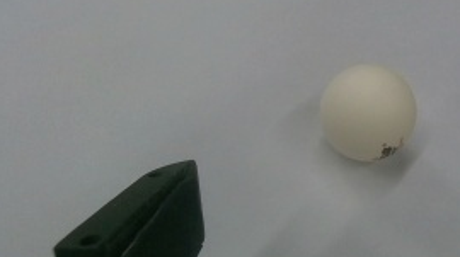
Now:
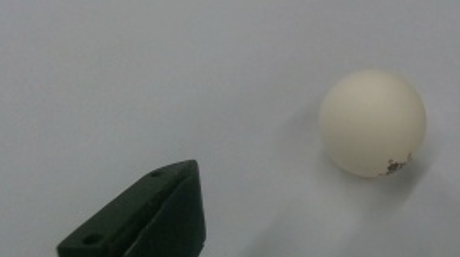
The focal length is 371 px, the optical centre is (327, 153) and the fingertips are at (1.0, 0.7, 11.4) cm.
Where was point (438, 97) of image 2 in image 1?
[428, 93]
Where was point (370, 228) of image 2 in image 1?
[367, 215]
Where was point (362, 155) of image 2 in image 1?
[358, 141]
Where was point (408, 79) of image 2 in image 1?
[400, 76]
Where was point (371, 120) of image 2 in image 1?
[367, 109]
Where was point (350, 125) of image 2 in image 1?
[347, 113]
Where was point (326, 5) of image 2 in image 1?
[323, 8]
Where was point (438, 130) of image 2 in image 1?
[428, 120]
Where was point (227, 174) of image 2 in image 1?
[230, 164]
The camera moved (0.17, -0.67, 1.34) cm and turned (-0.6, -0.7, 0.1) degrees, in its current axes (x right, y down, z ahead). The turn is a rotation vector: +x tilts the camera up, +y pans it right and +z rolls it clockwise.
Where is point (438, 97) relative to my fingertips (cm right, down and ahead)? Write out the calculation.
In image 1: (428, 93)
Lens distortion: small
With the camera's turn undone = (428, 93) rotated by (0.6, 0.7, -0.1) degrees = (433, 89)
Parallax in y = 89 - 97 = -8 px, too small to triangulate
Depth by eye ≈ 18.5 cm
Right of the camera = (x - centre x) * depth / focal length = (438 - 327) * 18.5 / 371 = 5.5 cm
Down from the camera = (y - centre y) * depth / focal length = (97 - 153) * 18.5 / 371 = -2.8 cm
From the fingertips = (right, down, depth) - fingertips = (5.5, -2.8, 18.5) - (1.0, 0.7, 11.4) = (4.5, -3.5, 7.1) cm
If I closed now, would that point be between the fingertips? no
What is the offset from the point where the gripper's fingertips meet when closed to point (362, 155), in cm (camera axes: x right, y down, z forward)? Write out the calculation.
In image 1: (358, 141)
Lens distortion: small
With the camera's turn undone = (358, 141) rotated by (0.6, 0.7, -0.1) degrees = (363, 137)
Parallax in y = 137 - 155 = -18 px
Pixels from centre = 137 - 153 = -16 px
Depth = (focal length * move down - pixels from centre * move ahead) / parallax = (371 * (-0.67) - (-16) * 1.34) / (-18) = (-248.57 - (-21.44)) / (-18) = -227.13 / (-18) = 12.6 cm
Right of the camera = (x - centre x) * depth / focal length = (362 - 327) * 12.6 / 371 = 1.2 cm
Down from the camera = (y - centre y) * depth / focal length = (155 - 153) * 12.6 / 371 = 0.1 cm
From the fingertips = (right, down, depth) - fingertips = (1.2, 0.1, 12.6) - (1.0, 0.7, 11.4) = (0.2, -0.6, 1.2) cm
If I closed now, would that point be between the fingertips? maybe
